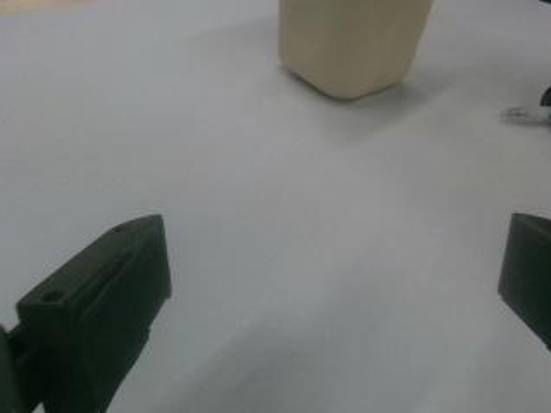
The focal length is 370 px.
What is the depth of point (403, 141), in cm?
22.9
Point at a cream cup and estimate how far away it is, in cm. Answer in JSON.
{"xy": [352, 40], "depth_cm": 21.9}
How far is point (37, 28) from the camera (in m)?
0.29
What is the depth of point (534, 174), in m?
0.22
